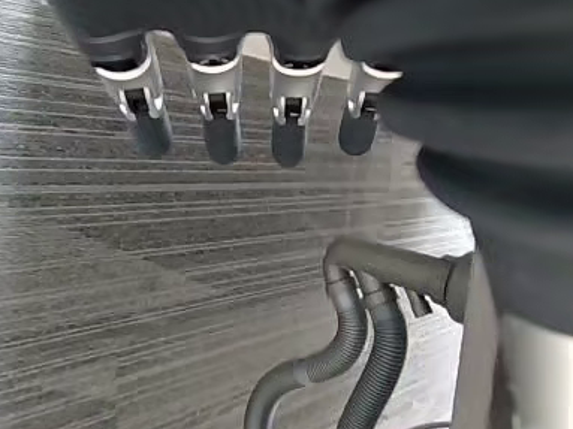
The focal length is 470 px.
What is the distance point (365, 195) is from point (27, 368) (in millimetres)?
718

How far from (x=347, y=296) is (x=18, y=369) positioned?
1.528ft

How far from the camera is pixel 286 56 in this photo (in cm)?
12.4

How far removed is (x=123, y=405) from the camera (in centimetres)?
75.6

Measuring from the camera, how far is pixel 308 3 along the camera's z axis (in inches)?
2.75

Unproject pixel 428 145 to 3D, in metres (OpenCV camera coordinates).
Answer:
(0.023, -0.011, 0.076)

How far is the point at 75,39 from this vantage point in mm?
94

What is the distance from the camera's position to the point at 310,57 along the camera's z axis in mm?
130

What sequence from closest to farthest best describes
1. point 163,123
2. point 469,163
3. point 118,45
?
point 469,163
point 118,45
point 163,123

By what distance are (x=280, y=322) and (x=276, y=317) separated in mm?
18

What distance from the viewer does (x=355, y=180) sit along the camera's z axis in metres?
1.018

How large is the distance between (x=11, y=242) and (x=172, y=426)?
0.430 metres

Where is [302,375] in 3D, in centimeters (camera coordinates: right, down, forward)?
(2.1, 20.7, 59.6)

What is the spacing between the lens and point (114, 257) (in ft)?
2.305

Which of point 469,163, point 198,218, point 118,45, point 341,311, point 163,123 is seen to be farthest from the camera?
point 198,218

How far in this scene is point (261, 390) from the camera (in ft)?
2.046

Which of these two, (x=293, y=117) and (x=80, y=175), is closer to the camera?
(x=293, y=117)

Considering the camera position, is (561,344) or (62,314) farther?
(62,314)

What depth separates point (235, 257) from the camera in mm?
846

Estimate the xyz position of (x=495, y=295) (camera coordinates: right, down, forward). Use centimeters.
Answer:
(3.6, 1.4, 8.0)

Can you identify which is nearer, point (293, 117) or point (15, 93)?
point (293, 117)

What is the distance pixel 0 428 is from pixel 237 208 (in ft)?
1.532

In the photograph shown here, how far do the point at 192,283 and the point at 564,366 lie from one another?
75.7 centimetres
